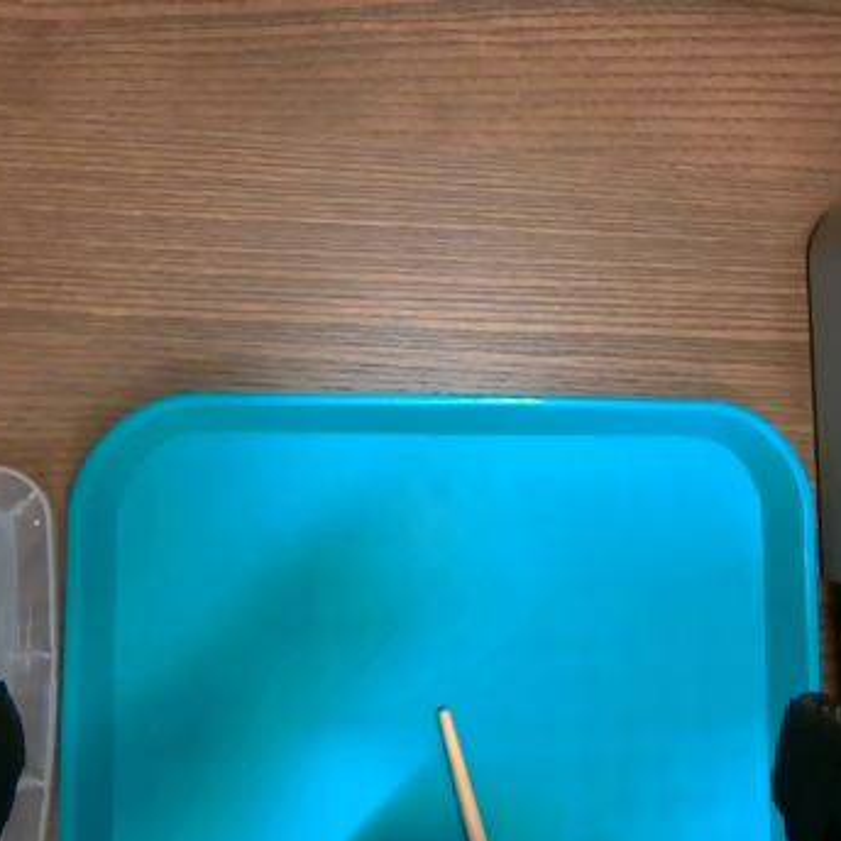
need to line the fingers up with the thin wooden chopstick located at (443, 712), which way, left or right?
Pretty sure it's right.
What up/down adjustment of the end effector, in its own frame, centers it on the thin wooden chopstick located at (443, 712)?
You'd move 16.6 cm down.
